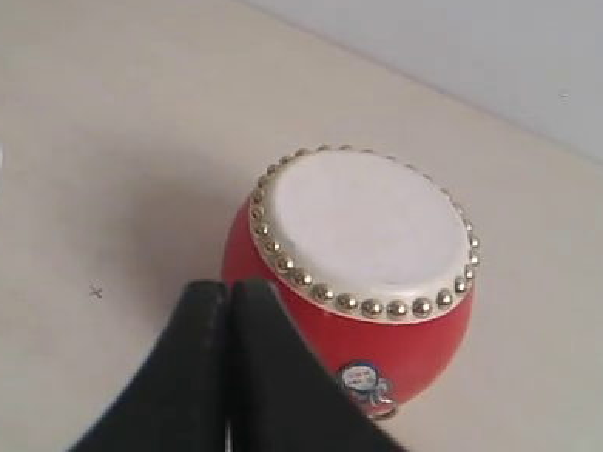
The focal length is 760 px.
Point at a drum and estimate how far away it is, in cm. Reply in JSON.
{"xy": [367, 249], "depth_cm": 37.9}
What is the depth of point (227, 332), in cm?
9.8
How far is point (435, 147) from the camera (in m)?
0.633
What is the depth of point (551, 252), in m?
0.551
